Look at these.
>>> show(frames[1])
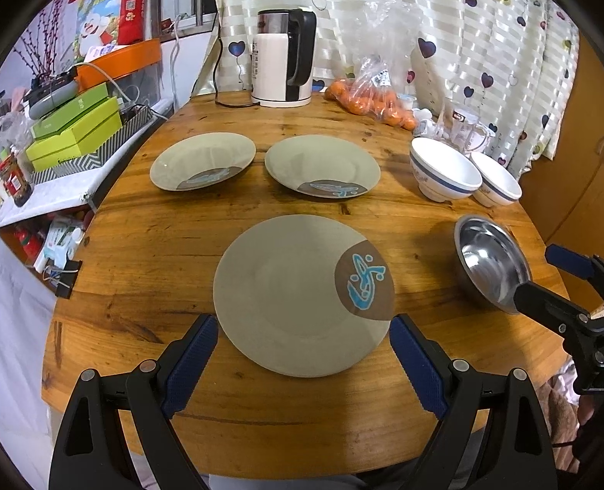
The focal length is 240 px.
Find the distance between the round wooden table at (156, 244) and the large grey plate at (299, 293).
about 0.158 m
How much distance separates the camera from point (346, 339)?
about 0.167 m
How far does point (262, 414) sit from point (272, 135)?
about 0.385 m
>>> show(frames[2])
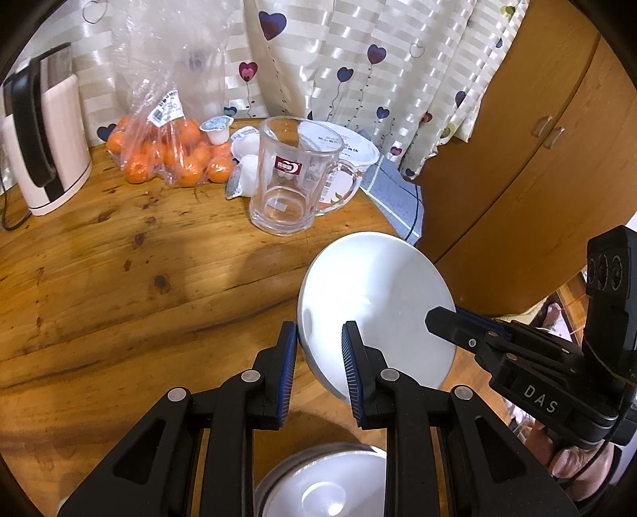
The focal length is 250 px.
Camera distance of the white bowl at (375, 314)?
about 0.170 m
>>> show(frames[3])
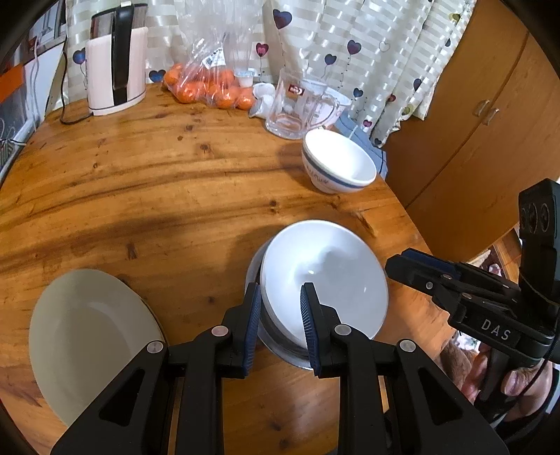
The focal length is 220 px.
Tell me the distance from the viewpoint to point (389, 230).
about 0.308 m
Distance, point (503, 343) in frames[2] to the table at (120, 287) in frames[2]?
about 0.313 m
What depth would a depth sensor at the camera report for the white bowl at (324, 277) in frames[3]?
about 0.182 m
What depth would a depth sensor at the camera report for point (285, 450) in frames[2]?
about 0.161 m
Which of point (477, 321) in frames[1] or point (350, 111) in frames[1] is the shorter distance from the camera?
point (477, 321) in frames[1]
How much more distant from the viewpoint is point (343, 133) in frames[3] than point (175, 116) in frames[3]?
about 0.397 m
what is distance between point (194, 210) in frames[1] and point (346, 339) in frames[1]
about 0.207 m
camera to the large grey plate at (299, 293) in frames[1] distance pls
about 0.192 m
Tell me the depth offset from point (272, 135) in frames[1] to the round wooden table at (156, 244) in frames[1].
about -0.152 m
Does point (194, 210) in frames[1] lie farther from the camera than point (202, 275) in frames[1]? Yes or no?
yes
